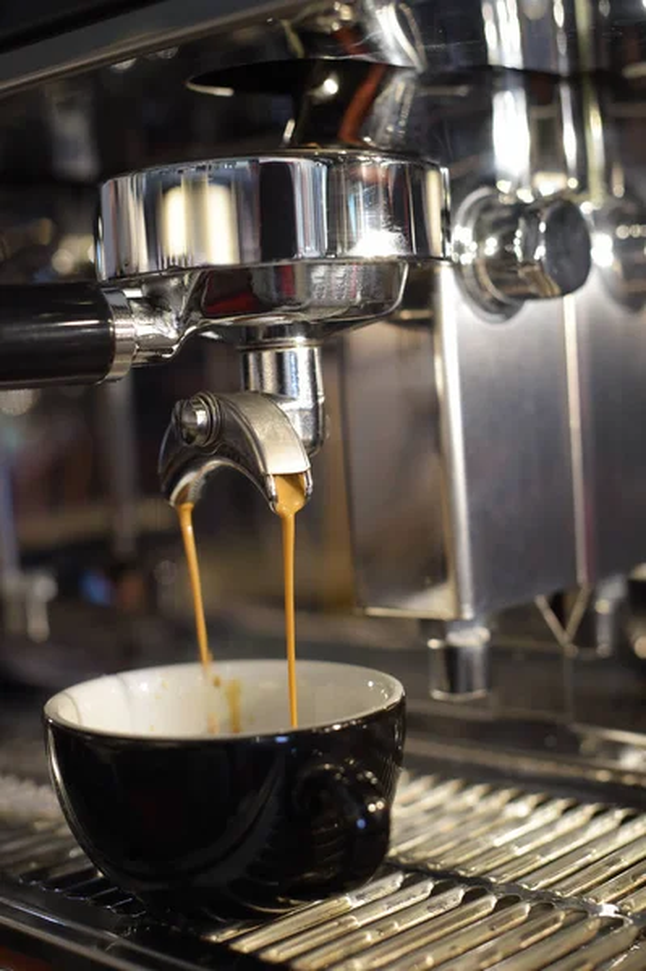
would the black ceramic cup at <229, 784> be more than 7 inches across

no

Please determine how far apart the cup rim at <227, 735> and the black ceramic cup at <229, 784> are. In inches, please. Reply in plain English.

Estimated: 0.4 inches.

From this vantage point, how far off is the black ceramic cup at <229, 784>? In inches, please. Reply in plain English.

Estimated at 18.0 inches.

